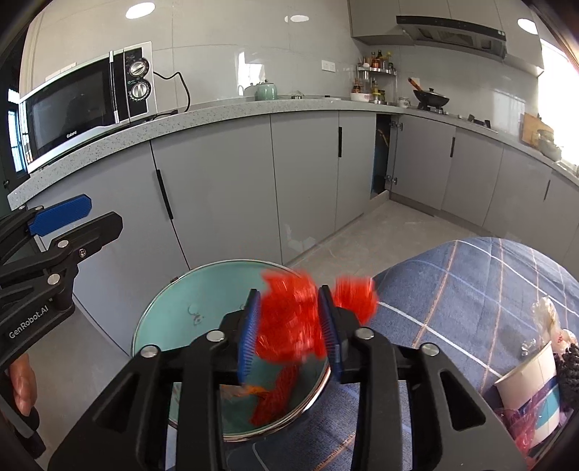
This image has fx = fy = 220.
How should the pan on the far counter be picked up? Grip it by its handle and keep it level, in case the pan is hot or has something in it.
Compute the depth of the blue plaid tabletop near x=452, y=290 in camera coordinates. Its depth is about 198 mm.
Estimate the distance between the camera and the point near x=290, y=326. That's 125 mm.
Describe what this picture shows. A gripper holds a bright red-orange item over a round bin beside a checked table, in a kitchen with a long curved counter and a microwave.
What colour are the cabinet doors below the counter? The cabinet doors below the counter are grey.
